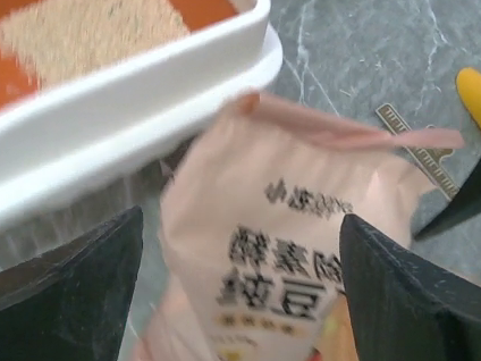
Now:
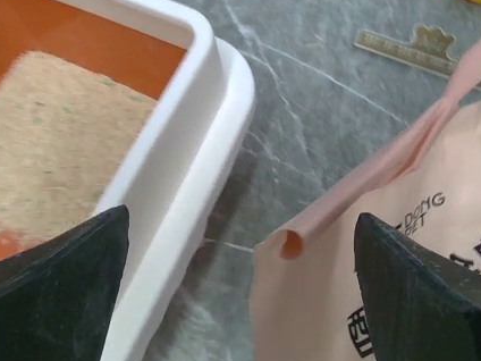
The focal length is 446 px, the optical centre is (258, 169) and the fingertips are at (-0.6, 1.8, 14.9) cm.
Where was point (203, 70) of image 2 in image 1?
[240, 33]
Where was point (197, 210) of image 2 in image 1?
[172, 128]
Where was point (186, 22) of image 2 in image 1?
out of view
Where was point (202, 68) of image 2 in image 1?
[241, 31]
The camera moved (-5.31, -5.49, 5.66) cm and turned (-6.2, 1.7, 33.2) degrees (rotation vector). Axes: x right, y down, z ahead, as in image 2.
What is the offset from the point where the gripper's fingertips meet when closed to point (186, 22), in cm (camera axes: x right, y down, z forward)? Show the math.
Same point in image 1: out of view, so can't triangulate
Depth by eye ≈ 28.1 cm
Right of the camera = (x - centre x) · depth / focal length = (186 - 258) · 28.1 / 446 = -4.5 cm
Down from the camera = (y - centre y) · depth / focal length = (22 - 169) · 28.1 / 446 = -9.3 cm
From the fingertips = (right, down, depth) - fingertips = (-4.5, -9.3, 28.1) - (-0.6, 1.8, 14.9) = (-3.9, -11.1, 13.2) cm
Between the fingers? no
